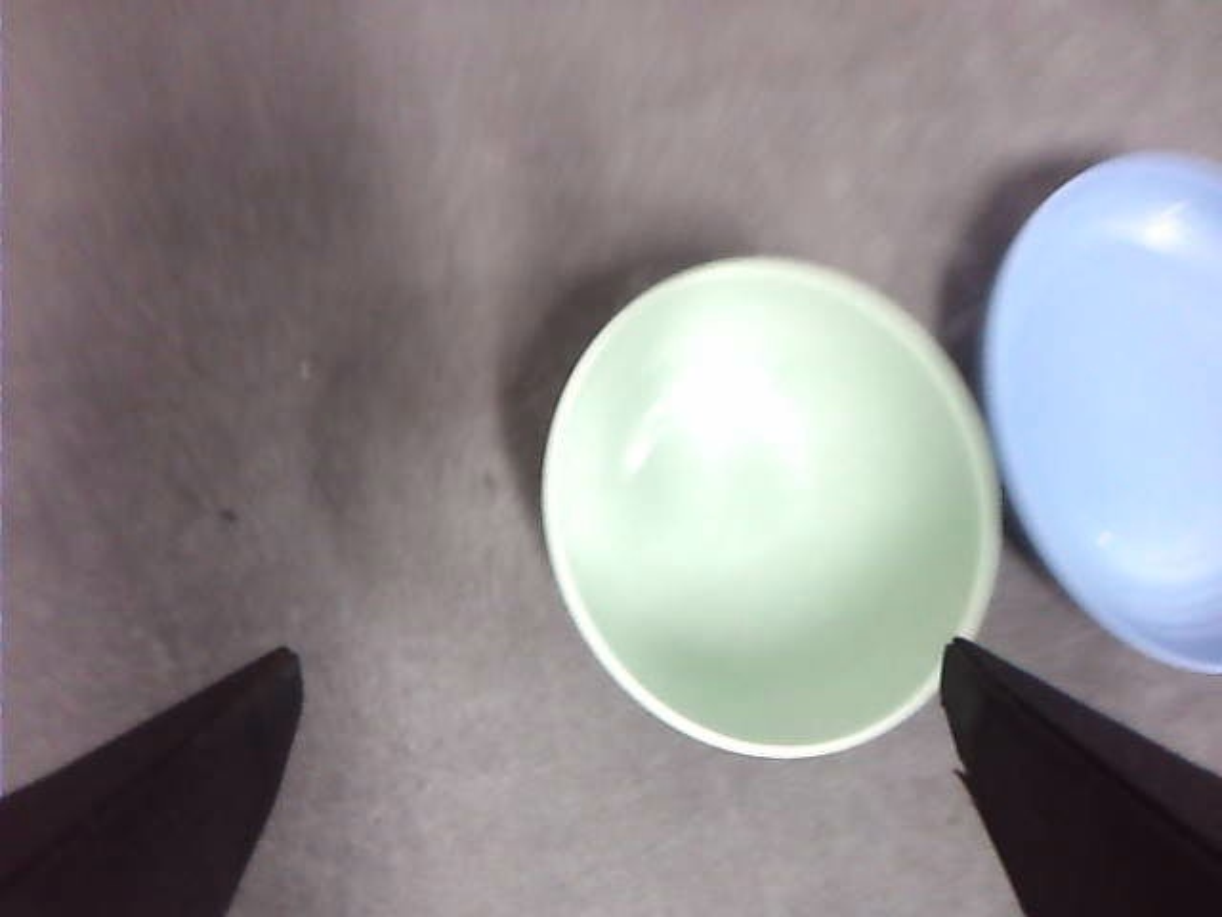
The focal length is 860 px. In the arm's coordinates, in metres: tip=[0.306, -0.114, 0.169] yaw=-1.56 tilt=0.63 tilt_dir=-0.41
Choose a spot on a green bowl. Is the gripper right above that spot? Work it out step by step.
Green bowl: pixel (768, 501)
Spot straight below the gripper: (490, 655)
Gap right in the image ≈ 0.090 m
Gap up in the image ≈ 0.049 m
Image right, in the arm's axes = (cos(yaw), sin(yaw)) = (cos(-1.56), sin(-1.56)) = (0.011, -1.000)
Image up, in the arm's axes = (-sin(yaw), cos(yaw)) = (1.000, 0.011)
Move = gap right × image right + gap up × image up = 0.090 × (0.011, -1.000) + 0.049 × (1.000, 0.011) = (0.050, -0.089) m
New position = tip + move = (0.306, -0.114) + (0.050, -0.089) = (0.356, -0.203) m
Distance to move = √(0.050² + (-0.089)²) = 0.102 m
Lined up (within 0.02 m)? 0.102 ≥ 0.02, so no
